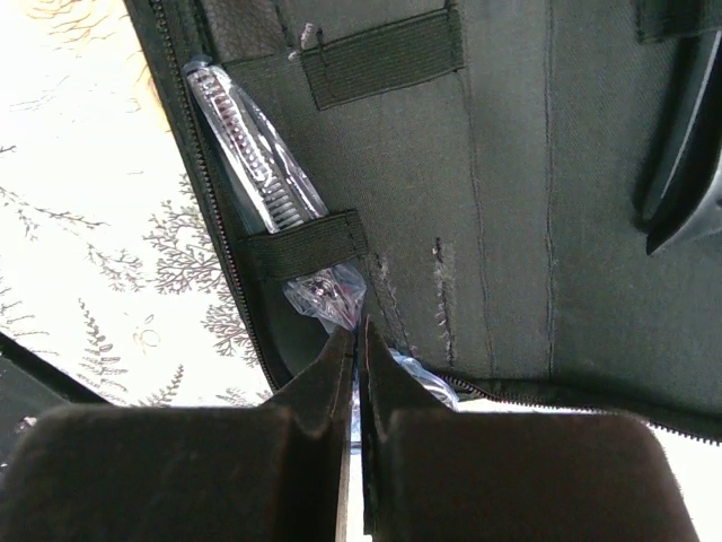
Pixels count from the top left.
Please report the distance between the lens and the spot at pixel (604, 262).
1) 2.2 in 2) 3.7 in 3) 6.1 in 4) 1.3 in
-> 3)
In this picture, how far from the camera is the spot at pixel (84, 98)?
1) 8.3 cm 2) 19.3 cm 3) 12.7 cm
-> 3)
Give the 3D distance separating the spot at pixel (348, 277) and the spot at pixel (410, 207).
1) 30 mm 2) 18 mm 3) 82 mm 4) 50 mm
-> 1)
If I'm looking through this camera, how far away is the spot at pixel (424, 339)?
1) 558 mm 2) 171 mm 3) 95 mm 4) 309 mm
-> 2)
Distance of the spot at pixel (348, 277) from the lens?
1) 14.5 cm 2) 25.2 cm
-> 1)
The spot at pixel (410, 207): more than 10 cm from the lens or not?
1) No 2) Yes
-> 2)
